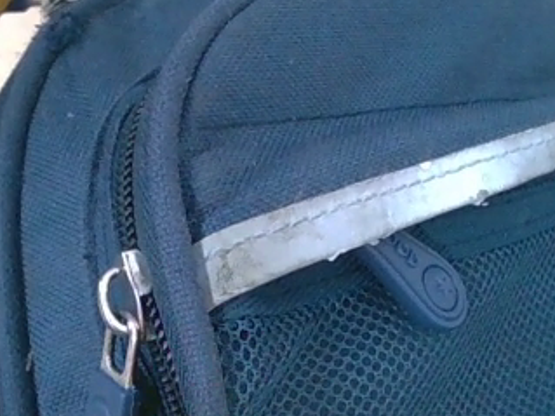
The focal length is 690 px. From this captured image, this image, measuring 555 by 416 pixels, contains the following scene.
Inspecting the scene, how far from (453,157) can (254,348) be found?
5.8 centimetres

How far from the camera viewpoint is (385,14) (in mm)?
158

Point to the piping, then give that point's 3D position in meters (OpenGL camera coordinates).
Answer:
(167, 150), at (-0.018, 0.009, -0.113)

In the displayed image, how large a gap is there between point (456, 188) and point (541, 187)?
48mm

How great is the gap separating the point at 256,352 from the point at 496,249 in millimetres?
82

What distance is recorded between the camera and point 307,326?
0.134 meters

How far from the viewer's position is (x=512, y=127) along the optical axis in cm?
16.0

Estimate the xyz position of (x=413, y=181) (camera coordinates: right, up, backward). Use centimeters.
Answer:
(2.6, 0.5, -13.7)

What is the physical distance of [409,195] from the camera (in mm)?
137

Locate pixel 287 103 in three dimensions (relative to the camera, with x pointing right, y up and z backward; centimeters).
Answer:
(0.2, 2.1, -13.6)

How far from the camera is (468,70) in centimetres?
16.5

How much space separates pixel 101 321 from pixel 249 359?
28 mm

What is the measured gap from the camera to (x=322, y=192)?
0.408ft

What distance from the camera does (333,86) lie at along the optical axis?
0.469 feet

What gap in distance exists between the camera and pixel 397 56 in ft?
0.508
